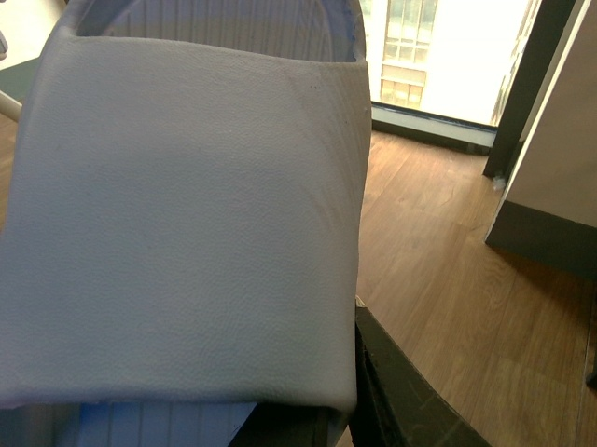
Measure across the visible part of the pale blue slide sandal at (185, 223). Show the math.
True size ≈ 6.9 cm
Edge pixels: (6, 223), (359, 223)
Size in pixels = 359 − 6 = 353 px
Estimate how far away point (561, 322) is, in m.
0.61
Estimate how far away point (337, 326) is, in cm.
7.2
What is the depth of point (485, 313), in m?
0.62
